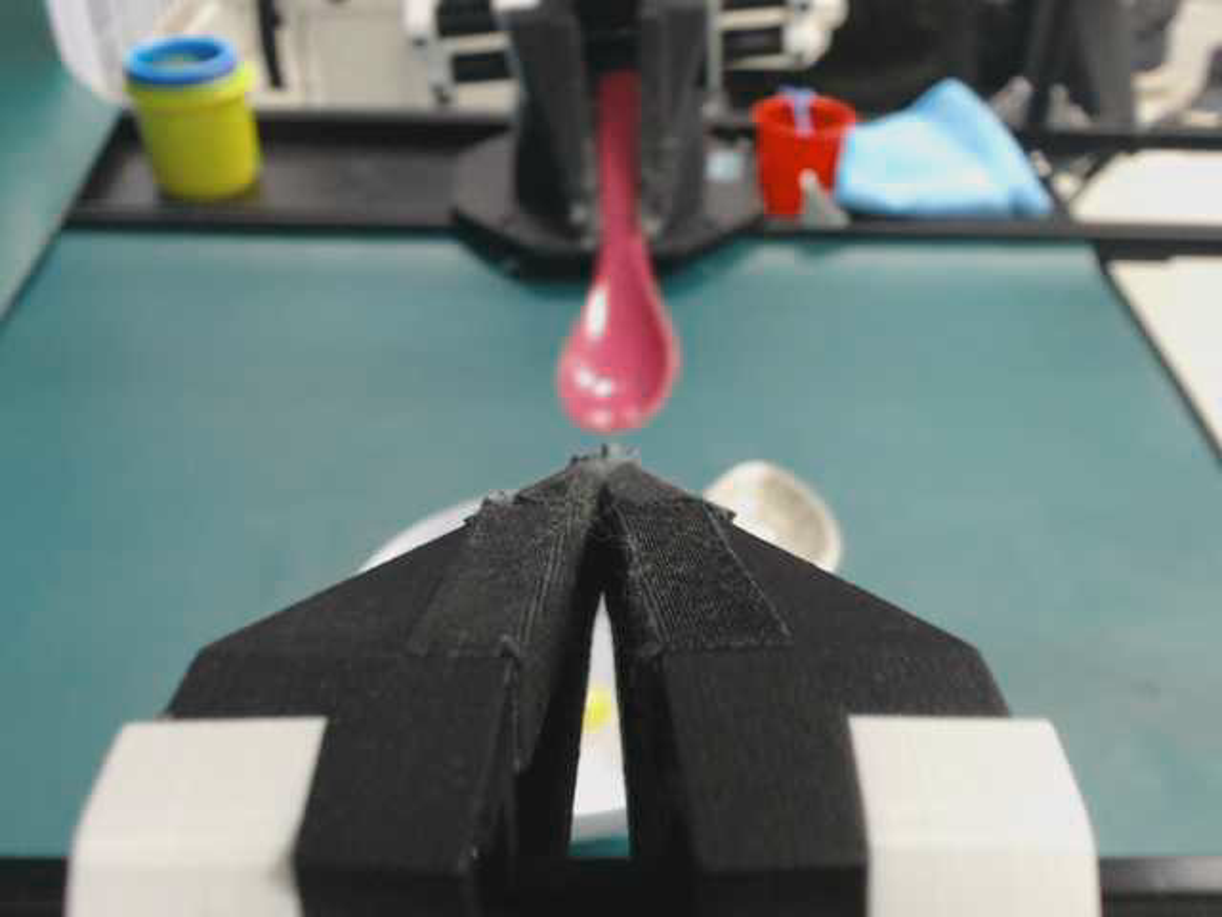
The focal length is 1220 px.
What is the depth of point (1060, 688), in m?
0.47
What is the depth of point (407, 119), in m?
0.91
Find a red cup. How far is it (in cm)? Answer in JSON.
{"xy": [797, 148], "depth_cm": 79.7}
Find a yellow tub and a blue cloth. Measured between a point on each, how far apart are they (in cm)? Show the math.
Yellow tub: at (191, 115), depth ~ 77.2 cm
Blue cloth: at (948, 151), depth ~ 84.7 cm
Gap across the image ~ 50.4 cm
Depth gap = 84.7 - 77.2 = 7.5 cm
Distance = sqrt(gap across the image**2 + depth gap**2) = sqrt(50.4**2 + 7.5**2) = 51.0 cm
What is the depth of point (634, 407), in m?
0.26
